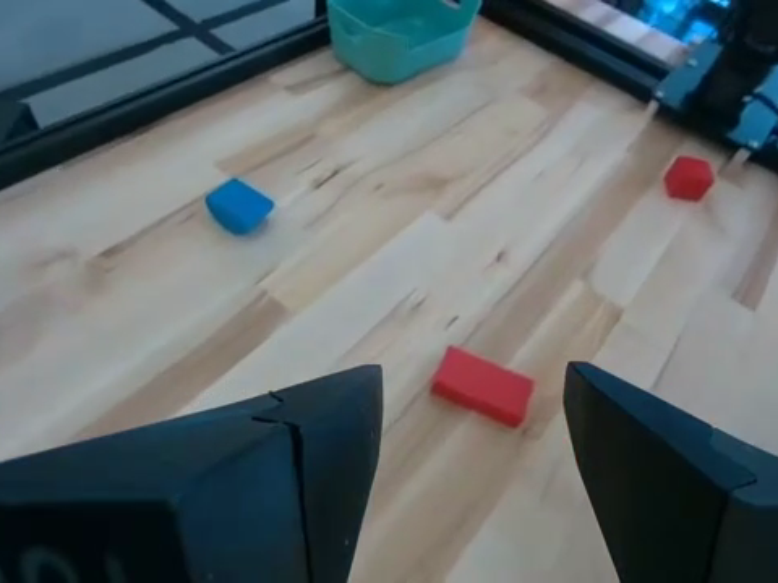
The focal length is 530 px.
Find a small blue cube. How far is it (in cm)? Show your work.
Location: (242, 208)
Edge pixels: (214, 190), (259, 222)
Size in the image = sqrt((259 - 214)^2 + (222 - 190)^2) = 55 px
Physical size ≈ 4.1 cm
Depth = focal length * physical size / size in the image = 530 * 4.1 / 55 = 39.5 cm
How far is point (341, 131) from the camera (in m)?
0.480
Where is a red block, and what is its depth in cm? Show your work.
Location: (475, 382)
Edge pixels: (440, 368), (528, 406)
Size in the image = sqrt((528 - 440)^2 + (406 - 368)^2) = 96 px
Physical size ≈ 6.0 cm
Depth = focal length * physical size / size in the image = 530 * 6.0 / 96 = 33.1 cm
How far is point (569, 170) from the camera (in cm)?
50.4
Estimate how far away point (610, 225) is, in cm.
46.6
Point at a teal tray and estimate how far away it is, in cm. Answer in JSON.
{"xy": [396, 38], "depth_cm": 48.6}
